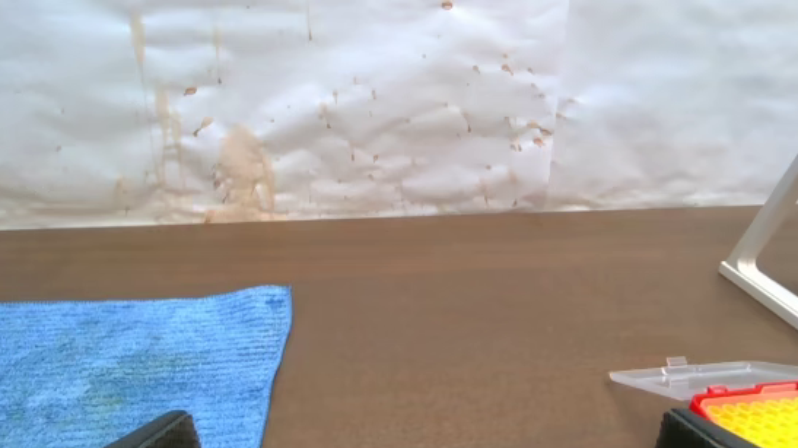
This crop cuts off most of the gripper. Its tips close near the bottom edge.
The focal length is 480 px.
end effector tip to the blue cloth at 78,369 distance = 0.363 metres
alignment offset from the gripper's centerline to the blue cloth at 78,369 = left: 0.267 metres; down: 0.154 metres
